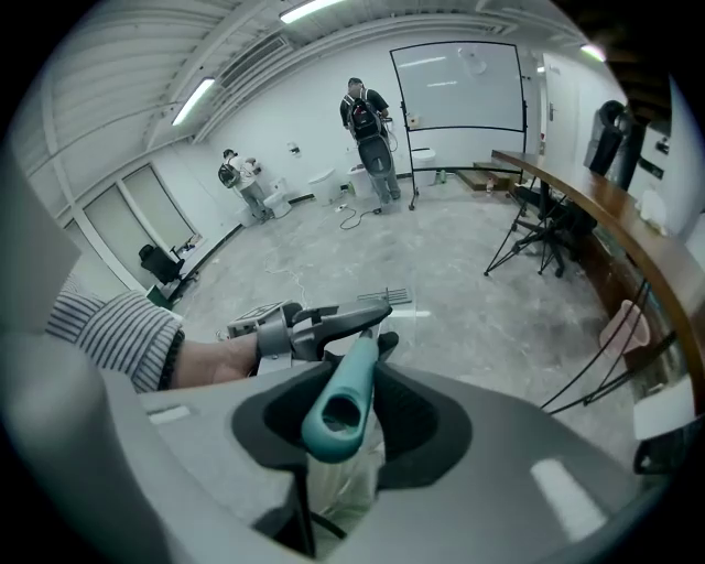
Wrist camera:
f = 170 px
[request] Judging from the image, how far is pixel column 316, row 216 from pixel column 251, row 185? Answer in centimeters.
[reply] 178.7 centimeters
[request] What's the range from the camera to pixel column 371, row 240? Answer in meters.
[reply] 1.570 meters
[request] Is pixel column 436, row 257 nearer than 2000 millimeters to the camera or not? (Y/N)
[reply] Y
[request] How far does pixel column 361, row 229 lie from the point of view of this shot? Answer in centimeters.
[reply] 177.9 centimeters
